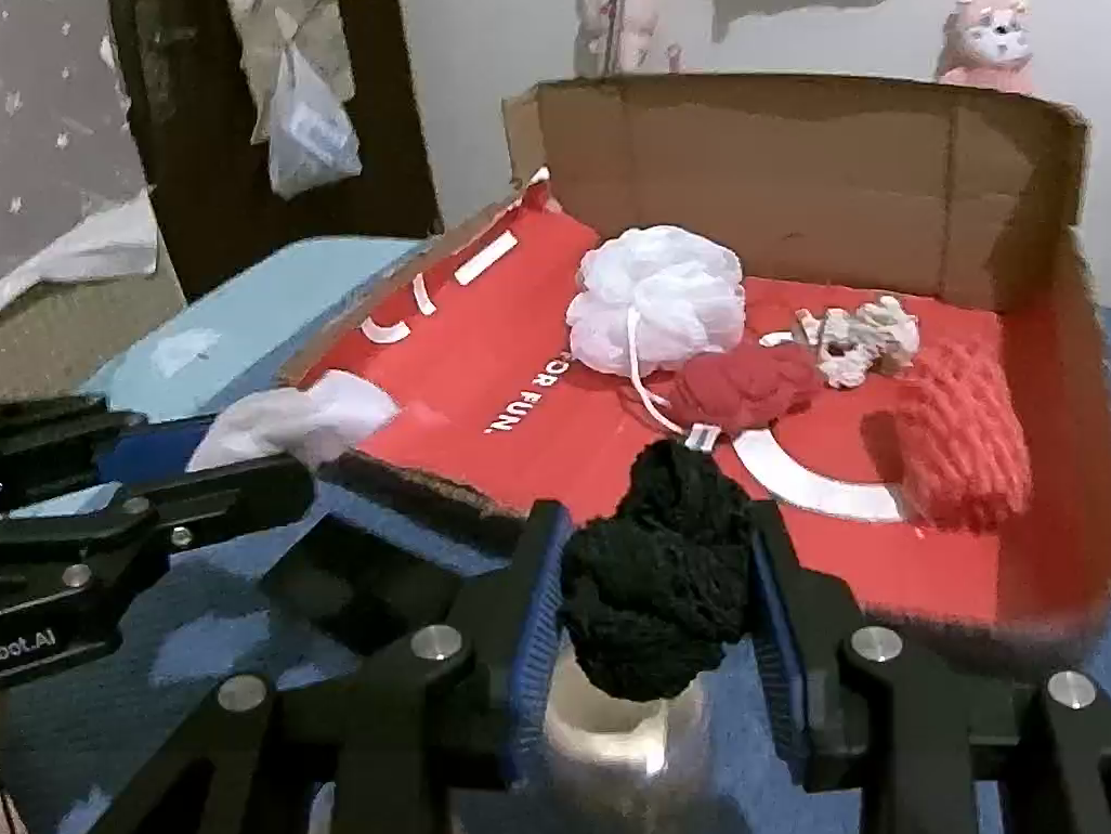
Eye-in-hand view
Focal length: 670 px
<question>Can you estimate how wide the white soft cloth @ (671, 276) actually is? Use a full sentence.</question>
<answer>The white soft cloth @ (671, 276) is roughly 0.093m across.</answer>
